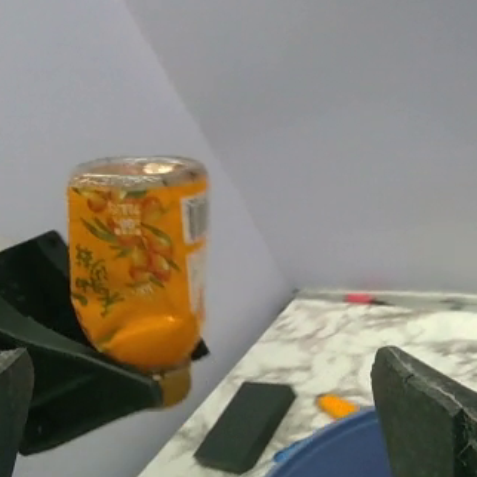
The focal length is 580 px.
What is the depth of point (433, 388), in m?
0.110
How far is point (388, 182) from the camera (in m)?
0.873
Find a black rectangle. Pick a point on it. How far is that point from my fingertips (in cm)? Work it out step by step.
Where the fingertips would meet: pixel (199, 362), depth ≈ 14.9 cm
Black rectangle: pixel (233, 448), depth ≈ 85.2 cm
Forward = object depth - fingertip depth = 85.2 - 14.9 = 70.3 cm
Right of the fingertips ≈ 2.2 cm
Down from the fingertips ≈ 21.9 cm
Straight-line distance = sqrt(forward^2 + right^2 + down^2) = sqrt(70.3^2 + 2.2^2 + 21.9^2) = 73.7 cm
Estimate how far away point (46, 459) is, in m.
0.896
